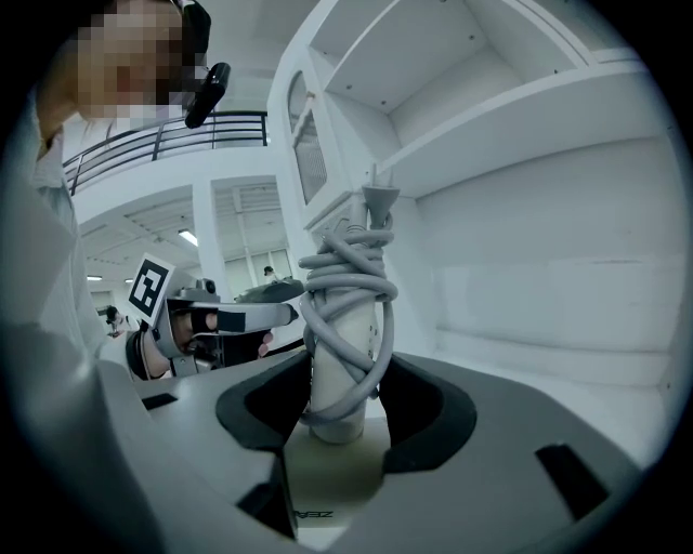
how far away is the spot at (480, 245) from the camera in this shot 13.2 in
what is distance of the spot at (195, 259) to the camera 126.4 in
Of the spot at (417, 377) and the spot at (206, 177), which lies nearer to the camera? the spot at (417, 377)
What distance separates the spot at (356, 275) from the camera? 3.4 in
